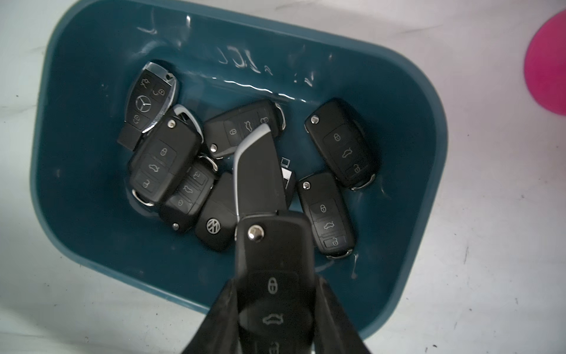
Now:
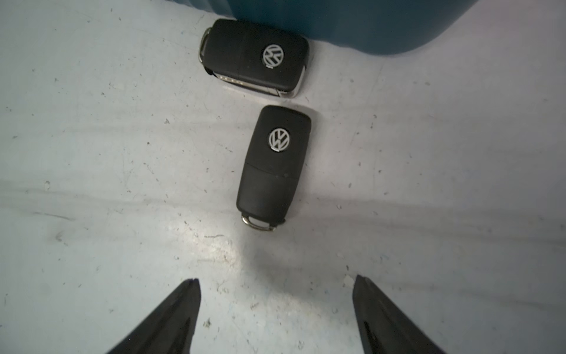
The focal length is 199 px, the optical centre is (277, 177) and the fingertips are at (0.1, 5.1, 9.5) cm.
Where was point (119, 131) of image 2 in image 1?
[135, 304]
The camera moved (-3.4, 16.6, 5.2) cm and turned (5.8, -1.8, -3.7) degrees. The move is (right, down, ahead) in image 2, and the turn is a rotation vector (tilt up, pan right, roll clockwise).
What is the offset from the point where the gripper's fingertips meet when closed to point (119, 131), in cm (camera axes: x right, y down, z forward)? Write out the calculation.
In image 1: (135, 304)
Lens distortion: small, but non-square pixels can throw off triangulation
Depth ≈ 14.6 cm
Right of the camera ≈ -11.6 cm
Down from the camera ≈ -3.1 cm
Offset = (right, down, depth) - fingertips = (-11.6, -3.1, 14.6) - (0.1, 5.1, 9.5) = (-11.7, -8.2, 5.1) cm
Between the fingers? no
